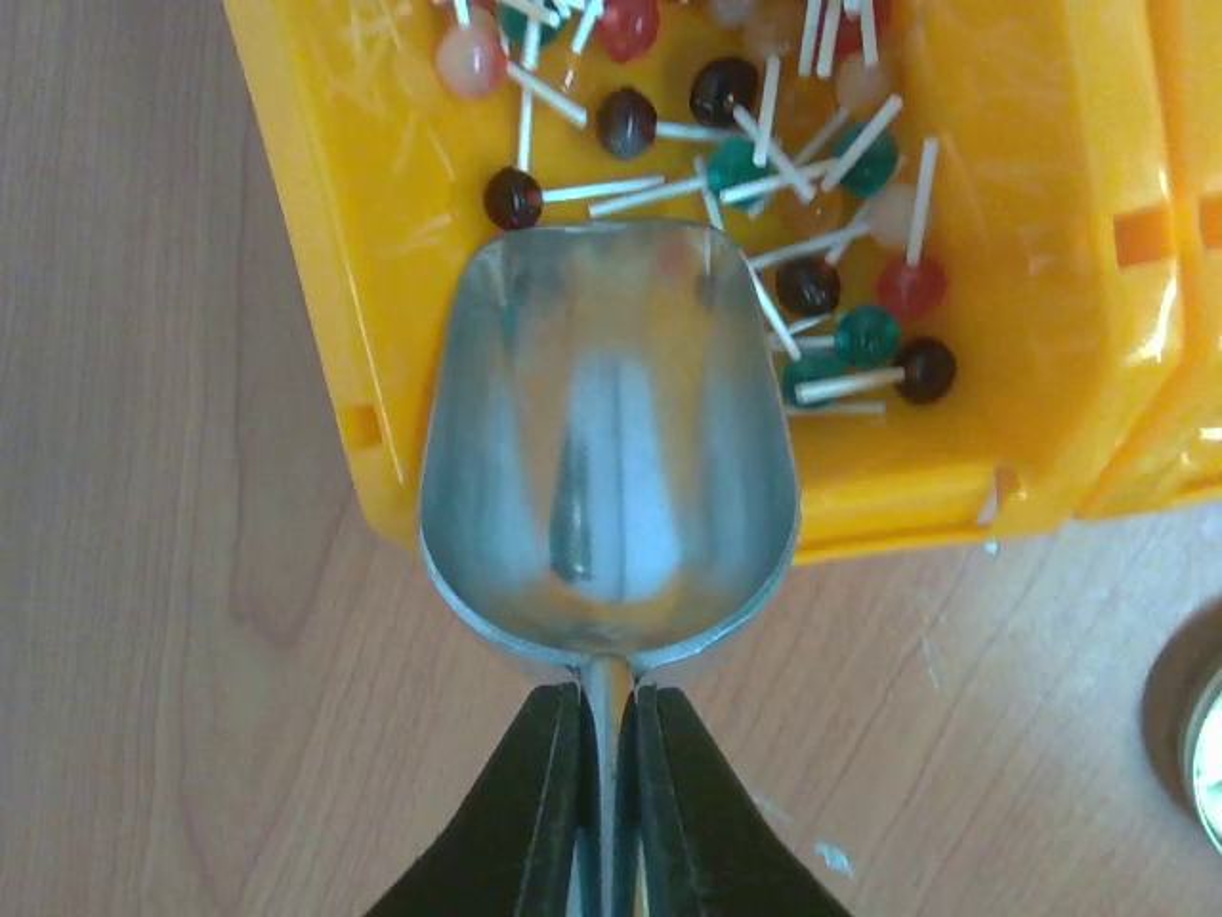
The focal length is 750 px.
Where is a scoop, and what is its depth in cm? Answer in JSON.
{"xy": [608, 491], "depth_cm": 11.5}
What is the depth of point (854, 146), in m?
0.160
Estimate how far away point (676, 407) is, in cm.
12.3
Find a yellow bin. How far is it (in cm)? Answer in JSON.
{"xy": [337, 128], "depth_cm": 12.4}
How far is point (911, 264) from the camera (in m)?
0.161
